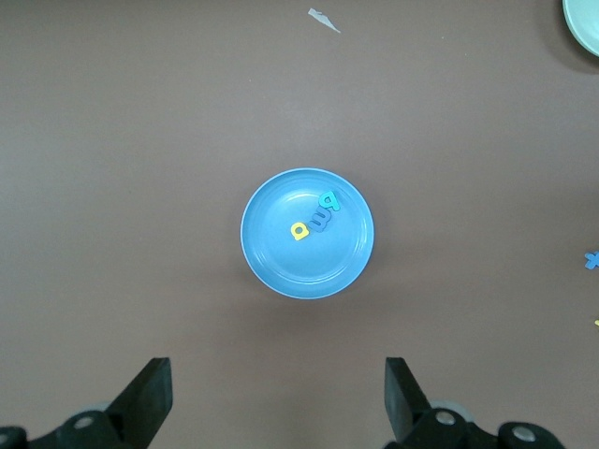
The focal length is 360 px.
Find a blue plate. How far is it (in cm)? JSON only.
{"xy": [306, 222], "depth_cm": 55.4}
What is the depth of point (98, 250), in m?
0.57
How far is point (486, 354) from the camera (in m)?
0.58
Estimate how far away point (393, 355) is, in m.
0.59
